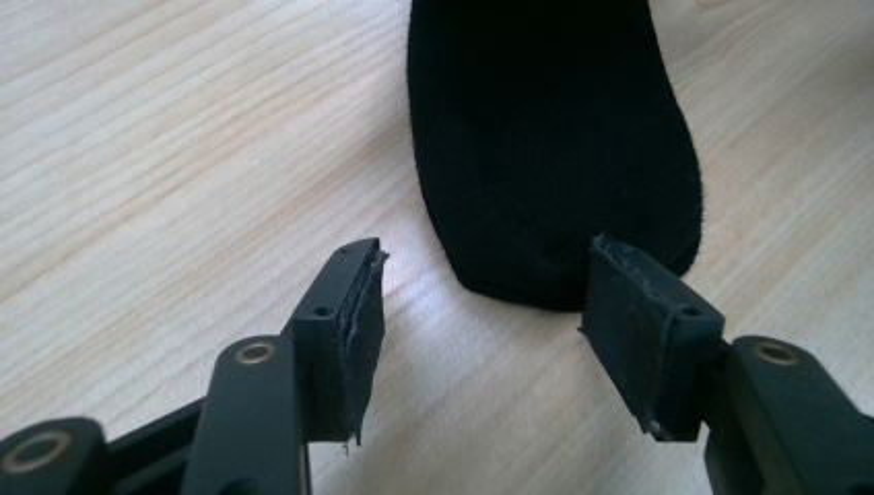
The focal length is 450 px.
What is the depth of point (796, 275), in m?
0.12
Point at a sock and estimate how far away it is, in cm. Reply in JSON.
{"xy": [557, 161], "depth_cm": 12.1}
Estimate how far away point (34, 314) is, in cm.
11.9
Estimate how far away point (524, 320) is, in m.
0.11
